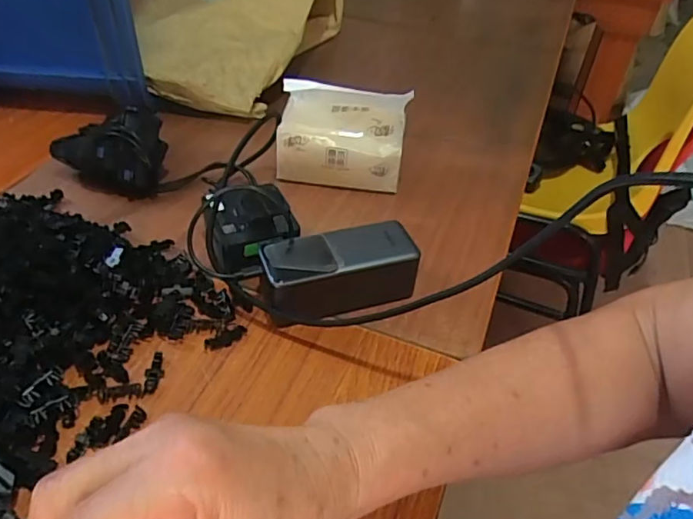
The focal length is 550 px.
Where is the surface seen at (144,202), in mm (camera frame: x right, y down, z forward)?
(-210, -59, 575)

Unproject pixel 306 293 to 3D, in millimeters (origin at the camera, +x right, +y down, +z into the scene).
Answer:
(-32, 27, 439)

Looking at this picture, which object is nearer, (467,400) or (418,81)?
(467,400)

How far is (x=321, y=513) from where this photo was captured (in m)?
0.226

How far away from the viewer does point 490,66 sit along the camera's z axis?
3.276 feet

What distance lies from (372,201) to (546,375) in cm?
34.1

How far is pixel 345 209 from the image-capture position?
0.599 metres

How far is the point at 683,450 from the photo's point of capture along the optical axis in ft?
0.784

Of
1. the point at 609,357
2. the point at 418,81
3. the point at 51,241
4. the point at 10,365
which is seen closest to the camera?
the point at 609,357

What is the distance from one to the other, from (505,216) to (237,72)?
376 mm

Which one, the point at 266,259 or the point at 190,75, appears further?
the point at 190,75

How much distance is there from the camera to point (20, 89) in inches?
27.59

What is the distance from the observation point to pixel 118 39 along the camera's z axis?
2.082 ft

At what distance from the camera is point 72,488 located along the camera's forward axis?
0.201 m

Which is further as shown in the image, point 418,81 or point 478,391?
point 418,81

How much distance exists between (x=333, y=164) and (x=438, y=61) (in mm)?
487

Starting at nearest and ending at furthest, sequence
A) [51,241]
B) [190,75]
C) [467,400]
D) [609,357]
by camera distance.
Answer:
1. [467,400]
2. [609,357]
3. [51,241]
4. [190,75]

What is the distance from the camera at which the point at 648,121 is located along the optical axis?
101.5cm

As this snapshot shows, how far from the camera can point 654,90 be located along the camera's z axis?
101.2 cm

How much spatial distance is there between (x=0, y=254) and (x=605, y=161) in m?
0.995

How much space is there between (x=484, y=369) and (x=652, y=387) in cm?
9.4

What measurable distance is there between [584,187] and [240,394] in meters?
0.831

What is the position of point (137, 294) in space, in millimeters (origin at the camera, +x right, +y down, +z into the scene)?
(-175, 30, 460)
